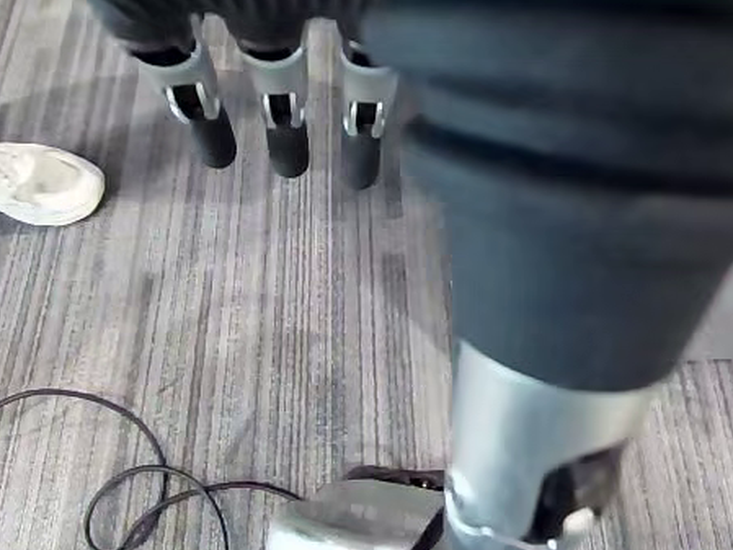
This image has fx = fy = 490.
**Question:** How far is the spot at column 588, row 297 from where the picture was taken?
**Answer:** The spot at column 588, row 297 has a depth from the camera of 85 mm.

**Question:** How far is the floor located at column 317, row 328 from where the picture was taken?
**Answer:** The floor located at column 317, row 328 has a depth from the camera of 572 mm.

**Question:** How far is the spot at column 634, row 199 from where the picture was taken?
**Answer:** The spot at column 634, row 199 has a depth from the camera of 75 mm.

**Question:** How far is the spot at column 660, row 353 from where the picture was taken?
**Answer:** The spot at column 660, row 353 has a depth from the camera of 92 mm.

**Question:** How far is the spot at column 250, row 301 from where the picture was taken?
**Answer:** The spot at column 250, row 301 has a depth from the camera of 584 mm.

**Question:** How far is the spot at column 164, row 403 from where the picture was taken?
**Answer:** The spot at column 164, row 403 has a depth from the camera of 542 mm.

